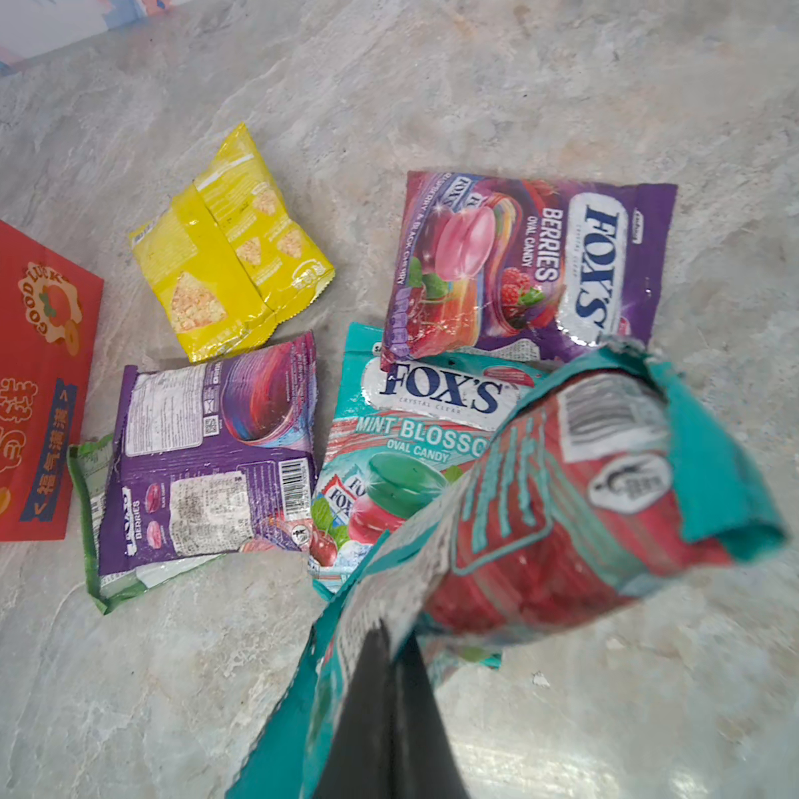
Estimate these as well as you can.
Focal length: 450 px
A person stands across from the camera looking straight at it. To that person, is the green packet at pixel x=112, y=589 on the right or left side of the yellow packet at pixel x=286, y=264?
=> right
Sliding the teal packet at pixel x=419, y=417 away from the yellow packet at pixel x=286, y=264? Push it right or left, as the camera sees it?
=> right
After turning this image a quarter turn counterclockwise, is the green packet at pixel x=112, y=589 above or below the teal packet at pixel x=419, y=417?
=> below
Sorting the green packet at pixel x=112, y=589 and the yellow packet at pixel x=286, y=264 by pixel row counted from the top, largest first, which ends up first in the list: the green packet at pixel x=112, y=589 or the yellow packet at pixel x=286, y=264?
=> the green packet
